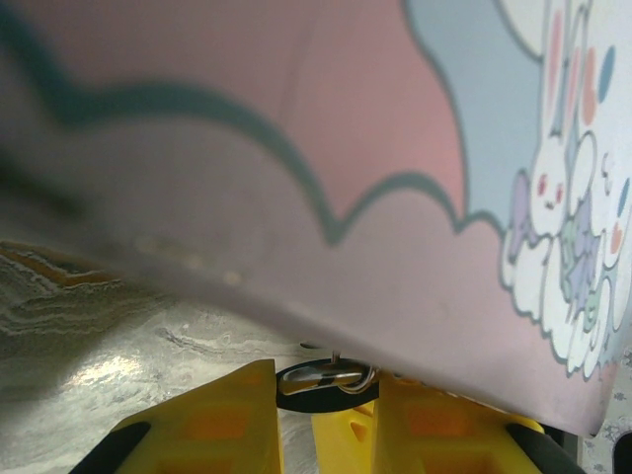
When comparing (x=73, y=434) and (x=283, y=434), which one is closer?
(x=283, y=434)

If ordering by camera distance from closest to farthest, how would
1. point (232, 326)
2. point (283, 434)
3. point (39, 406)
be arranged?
1. point (283, 434)
2. point (39, 406)
3. point (232, 326)

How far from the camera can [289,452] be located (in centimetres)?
6.8

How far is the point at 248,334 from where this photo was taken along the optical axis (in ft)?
0.428

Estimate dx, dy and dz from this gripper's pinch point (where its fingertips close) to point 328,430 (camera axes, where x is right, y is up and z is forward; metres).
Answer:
(0.001, -0.030, 0.037)

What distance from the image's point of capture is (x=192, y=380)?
0.116m

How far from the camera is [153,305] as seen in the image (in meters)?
0.100

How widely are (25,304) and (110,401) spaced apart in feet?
0.112

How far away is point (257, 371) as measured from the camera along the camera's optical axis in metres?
0.082

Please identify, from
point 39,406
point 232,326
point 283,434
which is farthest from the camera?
point 232,326

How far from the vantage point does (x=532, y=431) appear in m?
0.061

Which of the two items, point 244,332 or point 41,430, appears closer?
point 41,430

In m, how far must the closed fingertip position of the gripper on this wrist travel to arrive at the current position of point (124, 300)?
0.053

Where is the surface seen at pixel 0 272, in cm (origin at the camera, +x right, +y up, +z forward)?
(-6.1, -0.7, 7.3)

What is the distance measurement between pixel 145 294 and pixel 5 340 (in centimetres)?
2.9

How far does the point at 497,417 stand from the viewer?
0.064m

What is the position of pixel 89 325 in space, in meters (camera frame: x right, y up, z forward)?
(-0.053, -0.020, 0.088)

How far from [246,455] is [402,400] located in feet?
0.097

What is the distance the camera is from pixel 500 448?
0.182 ft

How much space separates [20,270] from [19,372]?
0.073ft

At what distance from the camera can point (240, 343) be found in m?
0.128

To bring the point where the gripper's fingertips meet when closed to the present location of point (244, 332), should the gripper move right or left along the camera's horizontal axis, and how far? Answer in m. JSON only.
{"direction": "left", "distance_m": 0.027}

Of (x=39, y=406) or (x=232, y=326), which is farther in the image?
(x=232, y=326)

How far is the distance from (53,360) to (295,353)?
87 mm

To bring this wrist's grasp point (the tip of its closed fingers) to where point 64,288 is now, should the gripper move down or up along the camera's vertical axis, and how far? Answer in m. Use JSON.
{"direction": "up", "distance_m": 0.024}

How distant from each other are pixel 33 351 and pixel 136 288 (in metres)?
0.024

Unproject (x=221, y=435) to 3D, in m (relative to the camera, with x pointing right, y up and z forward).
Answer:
(-0.016, -0.031, 0.061)
